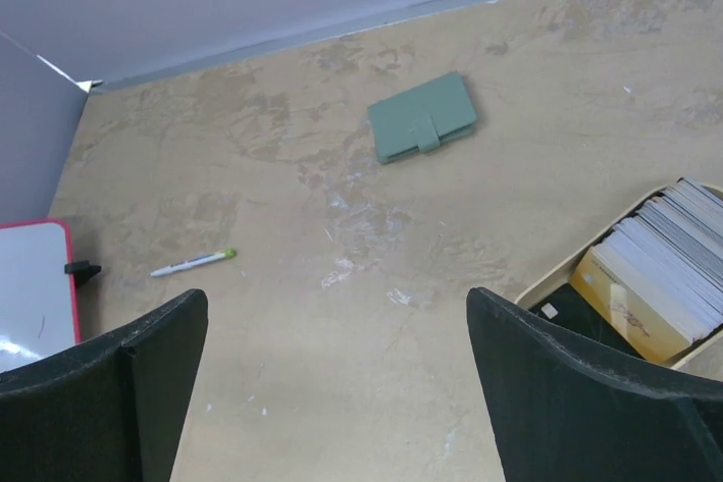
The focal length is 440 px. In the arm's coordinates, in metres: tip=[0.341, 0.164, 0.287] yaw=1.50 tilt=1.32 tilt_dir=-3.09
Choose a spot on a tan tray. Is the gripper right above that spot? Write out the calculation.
Tan tray: pixel (556, 277)
Going straight down, the gripper lands at: (471, 381)
Offset right in the image ≈ 0.080 m
Offset up in the image ≈ 0.078 m
Image right, in the arm's axes = (cos(yaw), sin(yaw)) = (cos(1.50), sin(1.50)) = (0.071, 0.997)
Image up, in the arm's axes = (-sin(yaw), cos(yaw)) = (-0.997, 0.071)
Move = offset right · image right + offset up · image up = 0.080 · (0.071, 0.997) + 0.078 · (-0.997, 0.071) = (-0.072, 0.085) m
New position = tip + move = (0.341, 0.164) + (-0.072, 0.085) = (0.269, 0.249) m
Length of the move = √((-0.072)² + 0.085²) = 0.111 m
Lined up (within 0.02 m)? 0.111 ≥ 0.02, so no
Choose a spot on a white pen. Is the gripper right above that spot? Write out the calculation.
White pen: pixel (228, 252)
Going straight down, the gripper lands at: (471, 381)
Offset right in the image ≈ -0.263 m
Offset up in the image ≈ 0.160 m
Image right, in the arm's axes = (cos(yaw), sin(yaw)) = (cos(1.50), sin(1.50)) = (0.071, 0.997)
Image up, in the arm's axes = (-sin(yaw), cos(yaw)) = (-0.997, 0.071)
Move = offset right · image right + offset up · image up = -0.263 · (0.071, 0.997) + 0.160 · (-0.997, 0.071) = (-0.178, -0.251) m
New position = tip + move = (0.341, 0.164) + (-0.178, -0.251) = (0.163, -0.087) m
Length of the move = √((-0.178)² + (-0.251)²) = 0.308 m
Lined up (within 0.02 m)? 0.308 ≥ 0.02, so no
